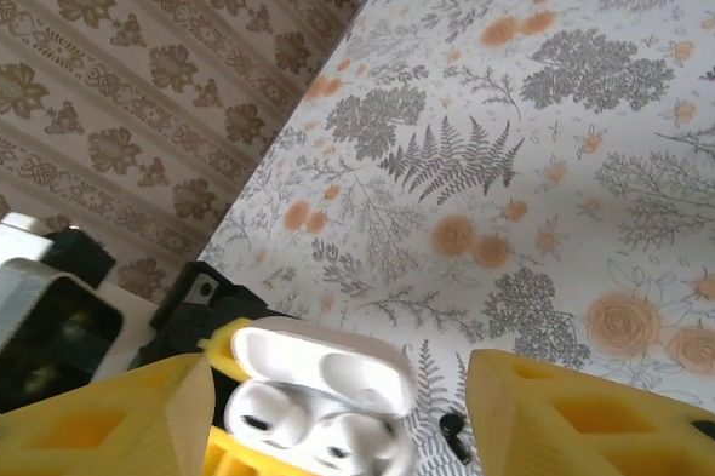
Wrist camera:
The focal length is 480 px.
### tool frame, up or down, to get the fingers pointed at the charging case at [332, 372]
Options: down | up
down

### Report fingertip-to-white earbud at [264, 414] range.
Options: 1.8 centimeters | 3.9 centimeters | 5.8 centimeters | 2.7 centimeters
5.8 centimeters

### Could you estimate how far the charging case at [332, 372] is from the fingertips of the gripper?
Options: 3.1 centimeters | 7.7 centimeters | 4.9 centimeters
4.9 centimeters

